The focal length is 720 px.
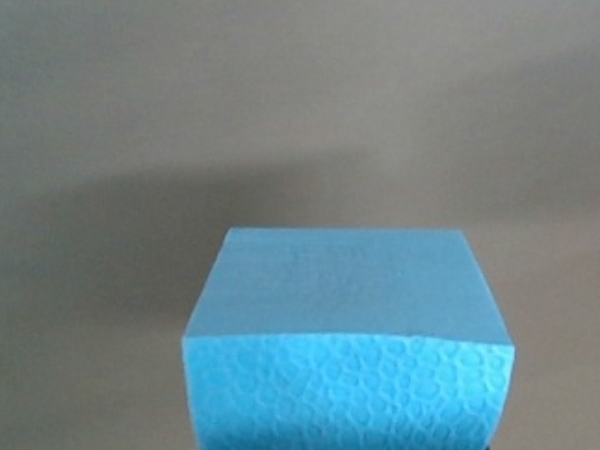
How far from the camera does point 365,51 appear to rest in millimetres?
273

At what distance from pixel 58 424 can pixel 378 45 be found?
239 millimetres

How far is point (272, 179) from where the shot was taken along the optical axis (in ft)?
0.98

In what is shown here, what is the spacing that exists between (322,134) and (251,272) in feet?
0.45

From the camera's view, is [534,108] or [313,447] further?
[534,108]

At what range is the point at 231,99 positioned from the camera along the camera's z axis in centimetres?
28.4

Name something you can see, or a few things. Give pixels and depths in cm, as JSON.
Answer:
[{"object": "blue block", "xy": [344, 402], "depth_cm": 13.7}]

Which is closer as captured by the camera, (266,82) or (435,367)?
(435,367)

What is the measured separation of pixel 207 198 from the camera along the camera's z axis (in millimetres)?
304

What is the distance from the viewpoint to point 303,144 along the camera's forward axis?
0.29 metres

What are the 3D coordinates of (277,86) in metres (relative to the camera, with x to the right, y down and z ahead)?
(-0.008, -0.054, 0.281)

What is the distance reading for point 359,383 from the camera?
0.14 meters

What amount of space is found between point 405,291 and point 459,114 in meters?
0.15

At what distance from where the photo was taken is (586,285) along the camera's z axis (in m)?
0.32

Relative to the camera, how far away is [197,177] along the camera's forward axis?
300 mm

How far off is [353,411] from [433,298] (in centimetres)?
2.9

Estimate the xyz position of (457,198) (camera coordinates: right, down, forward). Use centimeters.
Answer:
(6.8, -1.2, 30.3)

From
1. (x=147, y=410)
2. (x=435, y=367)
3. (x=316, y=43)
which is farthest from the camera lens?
(x=147, y=410)
